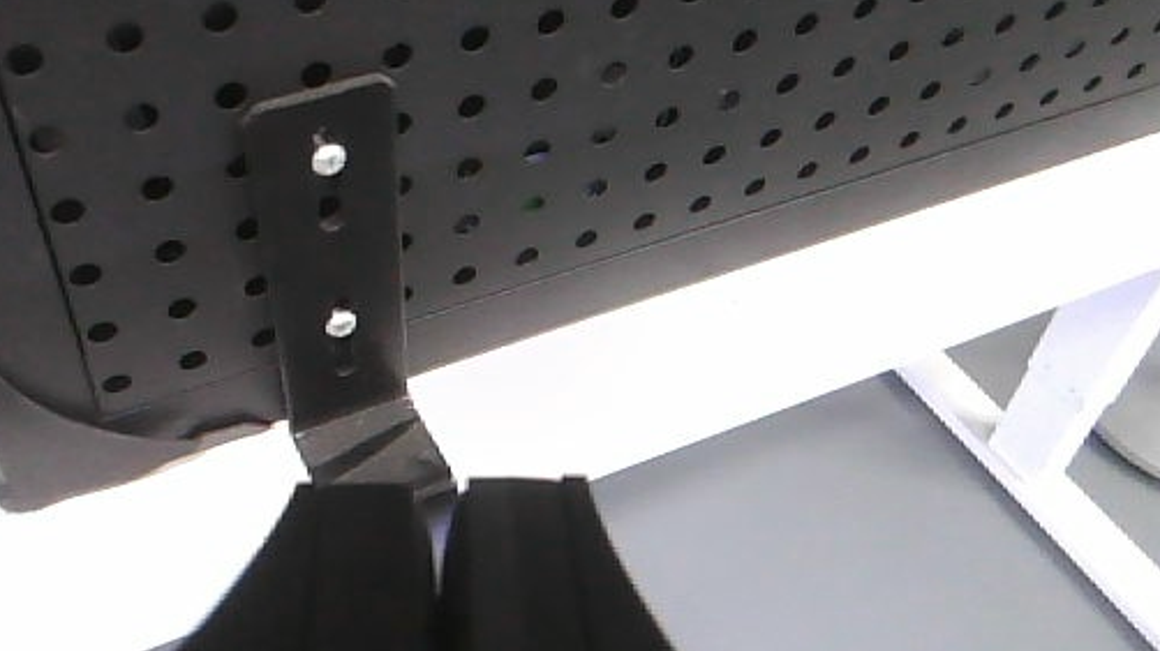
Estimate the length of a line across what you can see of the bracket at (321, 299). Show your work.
Actual size ≈ 2.8 cm
Endpoints: (274, 307), (400, 288)
Size in pixels = sqrt((400 - 274)^2 + (307 - 288)^2) = 127 px
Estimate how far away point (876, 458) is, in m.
1.33
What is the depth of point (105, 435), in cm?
24.6
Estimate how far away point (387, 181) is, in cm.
22.9
